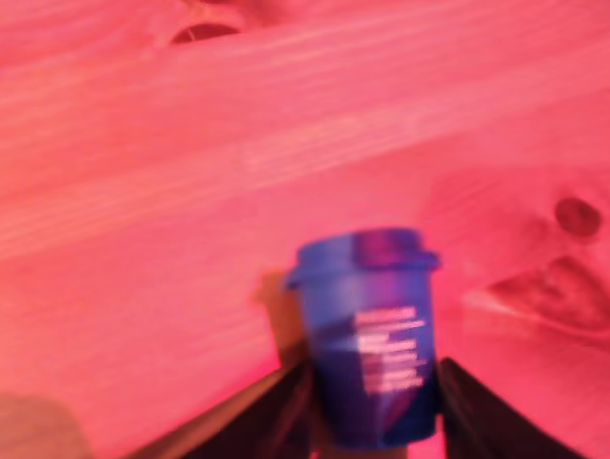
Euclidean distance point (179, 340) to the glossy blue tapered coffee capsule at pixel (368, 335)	48 mm
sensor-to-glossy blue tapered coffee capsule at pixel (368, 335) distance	116 mm
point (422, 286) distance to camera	121 mm
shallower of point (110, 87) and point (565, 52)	point (110, 87)
